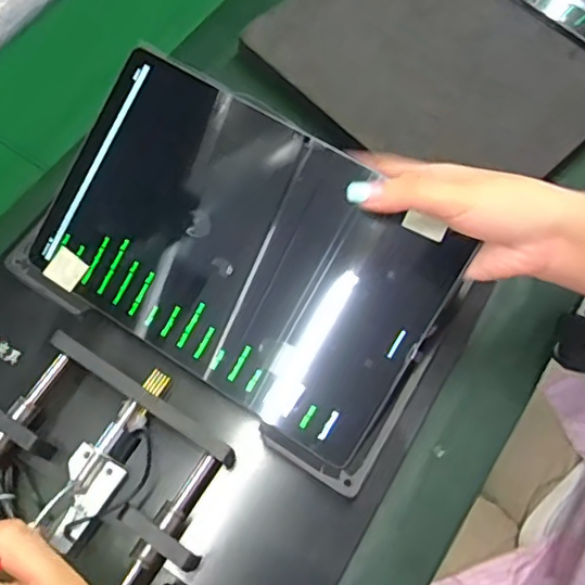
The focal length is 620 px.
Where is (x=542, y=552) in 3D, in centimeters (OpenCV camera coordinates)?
(18.9, 19.7, 49.6)

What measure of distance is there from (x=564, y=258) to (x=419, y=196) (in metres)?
0.094

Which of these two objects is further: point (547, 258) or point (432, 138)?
point (432, 138)

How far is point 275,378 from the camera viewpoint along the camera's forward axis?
39.1cm

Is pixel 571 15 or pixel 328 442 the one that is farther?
pixel 571 15

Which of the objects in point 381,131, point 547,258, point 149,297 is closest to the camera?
point 547,258

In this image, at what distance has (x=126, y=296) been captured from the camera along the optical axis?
0.411 meters

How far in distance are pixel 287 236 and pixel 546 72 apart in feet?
0.999

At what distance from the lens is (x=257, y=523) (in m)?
0.395

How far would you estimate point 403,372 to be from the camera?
0.372m

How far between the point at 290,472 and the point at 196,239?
16.1 centimetres

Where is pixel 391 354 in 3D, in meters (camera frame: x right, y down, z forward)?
(0.058, 0.036, 0.376)

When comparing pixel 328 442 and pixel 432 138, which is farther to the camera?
pixel 432 138

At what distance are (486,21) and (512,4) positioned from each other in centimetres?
2.8

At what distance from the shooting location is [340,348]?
0.382 metres

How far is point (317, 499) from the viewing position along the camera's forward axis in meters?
0.402

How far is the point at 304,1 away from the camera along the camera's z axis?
1.762 ft

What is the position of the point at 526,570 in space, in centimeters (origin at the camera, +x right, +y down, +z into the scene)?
(17.8, 21.1, 50.0)

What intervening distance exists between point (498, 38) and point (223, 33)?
243 mm

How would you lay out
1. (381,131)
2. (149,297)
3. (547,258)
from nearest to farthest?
1. (547,258)
2. (149,297)
3. (381,131)

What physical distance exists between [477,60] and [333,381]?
0.324 metres

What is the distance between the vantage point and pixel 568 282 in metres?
0.376

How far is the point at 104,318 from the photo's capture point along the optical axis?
16.57 inches
